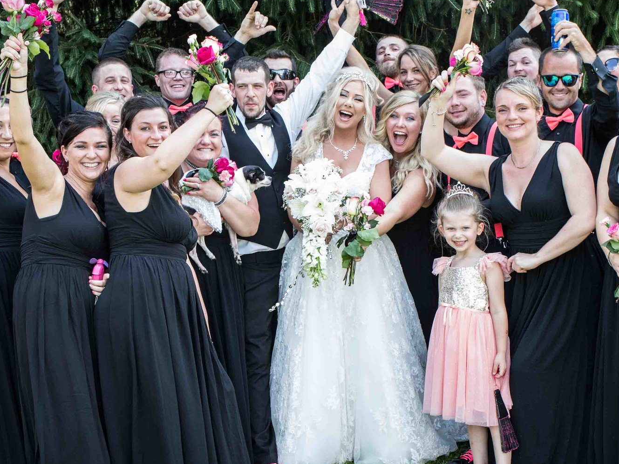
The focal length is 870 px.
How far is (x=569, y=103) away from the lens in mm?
5327

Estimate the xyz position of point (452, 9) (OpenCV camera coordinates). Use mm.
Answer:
(1365, -2118, 8202)

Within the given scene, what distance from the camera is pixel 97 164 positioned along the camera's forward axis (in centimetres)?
446

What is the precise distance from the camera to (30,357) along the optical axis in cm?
424

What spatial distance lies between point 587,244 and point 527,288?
0.42m

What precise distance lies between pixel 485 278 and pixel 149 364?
192 centimetres

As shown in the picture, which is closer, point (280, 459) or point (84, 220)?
point (84, 220)

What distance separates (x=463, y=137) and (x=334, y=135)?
2.68ft

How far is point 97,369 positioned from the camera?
14.3ft

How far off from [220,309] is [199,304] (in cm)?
65

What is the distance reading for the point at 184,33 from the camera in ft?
28.5

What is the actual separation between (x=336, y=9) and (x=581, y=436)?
3.35 m

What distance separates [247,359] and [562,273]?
1971 millimetres

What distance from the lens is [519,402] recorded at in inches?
189

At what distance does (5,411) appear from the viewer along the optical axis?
473cm

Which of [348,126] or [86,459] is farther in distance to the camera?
[348,126]

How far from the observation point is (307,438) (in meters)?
5.28

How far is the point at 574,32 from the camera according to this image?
4918 mm

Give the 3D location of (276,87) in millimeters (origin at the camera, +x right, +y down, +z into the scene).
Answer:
(-233, -1029, 6206)

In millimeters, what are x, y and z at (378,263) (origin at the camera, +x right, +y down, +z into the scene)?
(436, 196, 5401)
